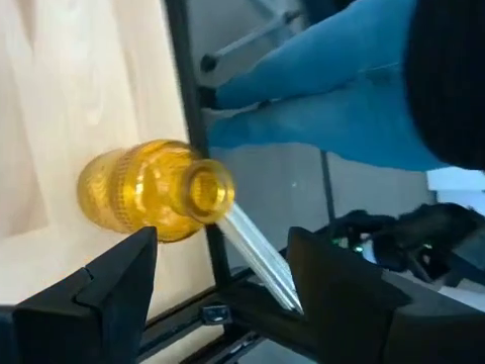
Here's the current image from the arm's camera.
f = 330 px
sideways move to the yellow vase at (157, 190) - 3.3 centimeters to the left
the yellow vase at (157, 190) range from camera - 18.2 centimeters
